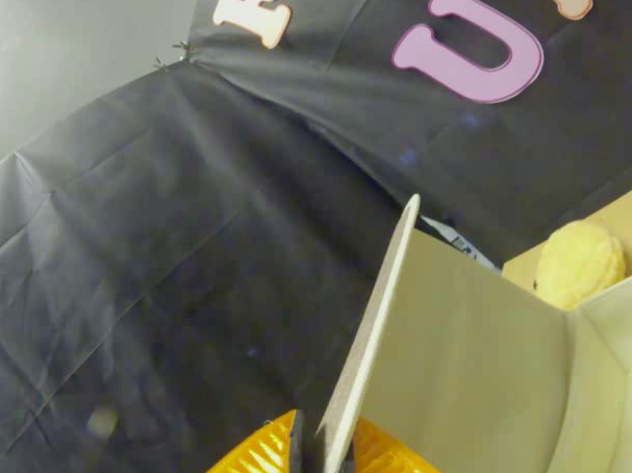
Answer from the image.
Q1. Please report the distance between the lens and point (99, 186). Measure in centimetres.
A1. 68.6 centimetres.

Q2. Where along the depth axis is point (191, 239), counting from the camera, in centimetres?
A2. 68.8 centimetres.

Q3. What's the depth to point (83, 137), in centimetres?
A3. 74.1 centimetres.

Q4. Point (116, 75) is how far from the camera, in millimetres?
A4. 944 millimetres.

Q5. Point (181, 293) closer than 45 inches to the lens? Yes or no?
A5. Yes.

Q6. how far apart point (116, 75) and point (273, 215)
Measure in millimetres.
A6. 902 millimetres.

